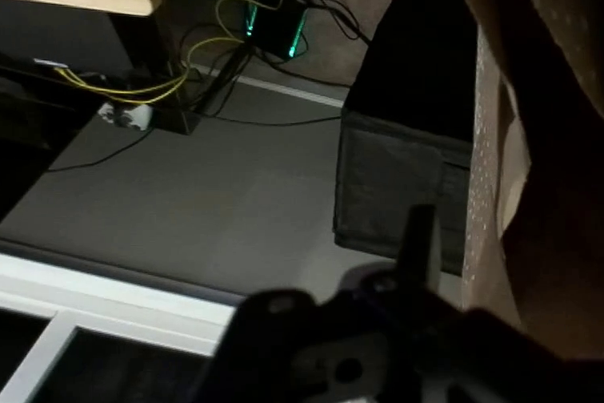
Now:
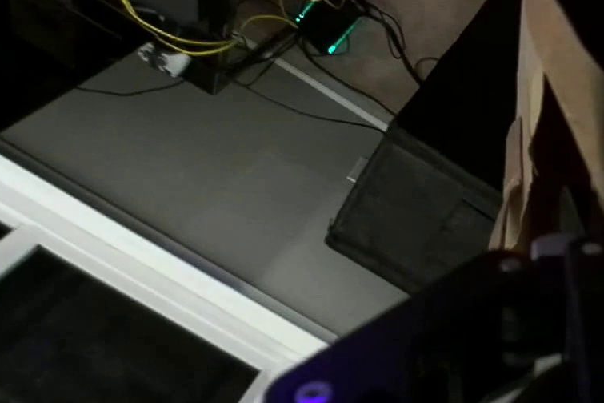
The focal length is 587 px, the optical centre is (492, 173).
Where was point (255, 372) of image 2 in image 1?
hidden
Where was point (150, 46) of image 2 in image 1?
[108, 107]
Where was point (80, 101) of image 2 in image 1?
[66, 181]
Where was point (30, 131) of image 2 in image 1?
[30, 224]
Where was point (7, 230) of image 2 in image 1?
[46, 321]
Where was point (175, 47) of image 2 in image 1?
[132, 101]
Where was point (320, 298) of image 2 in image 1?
hidden
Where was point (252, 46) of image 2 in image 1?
[215, 73]
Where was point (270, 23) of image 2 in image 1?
[218, 46]
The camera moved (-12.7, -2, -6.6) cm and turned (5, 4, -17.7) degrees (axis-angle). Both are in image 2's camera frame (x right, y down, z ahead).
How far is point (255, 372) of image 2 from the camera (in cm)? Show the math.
In image 1: hidden, so can't triangulate
Depth by eye ≈ 157.8 cm
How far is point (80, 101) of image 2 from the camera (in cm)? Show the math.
In image 1: (66, 181)
Lens distortion: small
With the camera's turn undone = (66, 181) rotated by (-5, -4, 17.7) degrees = (14, 90)
Parallax in x = 14 - 80 = -66 px
Pixels from centre = 14 - 492 = -478 px
Depth = (focal length * move right - pixels from centre * move ahead) / parallax = (587 * (-12.7) - (-478) * (-6.6)) / (-66) = (-7454.9 - 3154.8) / (-66) = -10609.7 / (-66) = 160.8 cm
